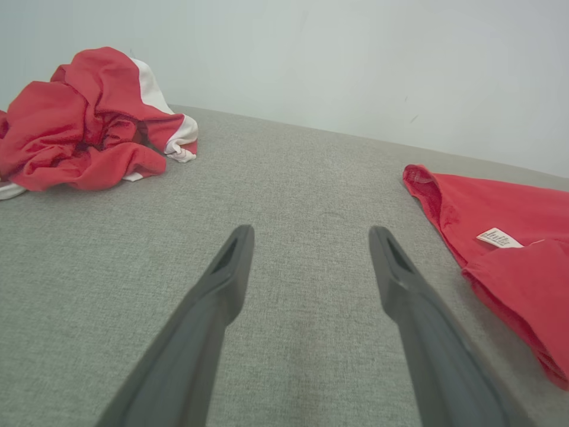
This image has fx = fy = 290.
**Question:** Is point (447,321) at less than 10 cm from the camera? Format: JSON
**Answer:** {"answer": true}

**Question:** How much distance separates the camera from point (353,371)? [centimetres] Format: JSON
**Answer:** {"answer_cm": 15.7}

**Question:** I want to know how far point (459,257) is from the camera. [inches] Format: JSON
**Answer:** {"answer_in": 9.0}

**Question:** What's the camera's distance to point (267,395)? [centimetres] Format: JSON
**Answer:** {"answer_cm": 14.5}

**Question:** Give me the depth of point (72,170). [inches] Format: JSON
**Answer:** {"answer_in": 8.9}

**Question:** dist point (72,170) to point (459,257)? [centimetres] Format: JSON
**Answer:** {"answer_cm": 31.9}

